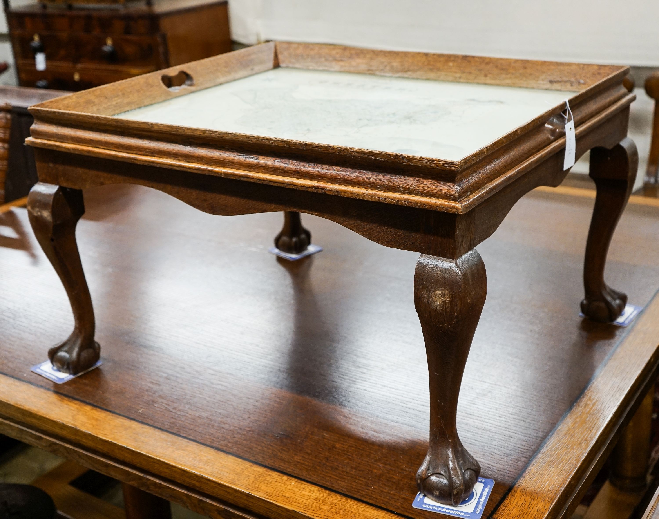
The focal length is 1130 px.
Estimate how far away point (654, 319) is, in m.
1.835
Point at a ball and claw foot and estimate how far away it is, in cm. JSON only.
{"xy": [448, 475], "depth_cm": 139.2}
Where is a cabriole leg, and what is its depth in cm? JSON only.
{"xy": [445, 367], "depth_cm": 136.0}
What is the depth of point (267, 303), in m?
1.986
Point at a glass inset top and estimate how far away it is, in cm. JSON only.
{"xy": [358, 111], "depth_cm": 161.0}
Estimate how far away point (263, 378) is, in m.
1.722
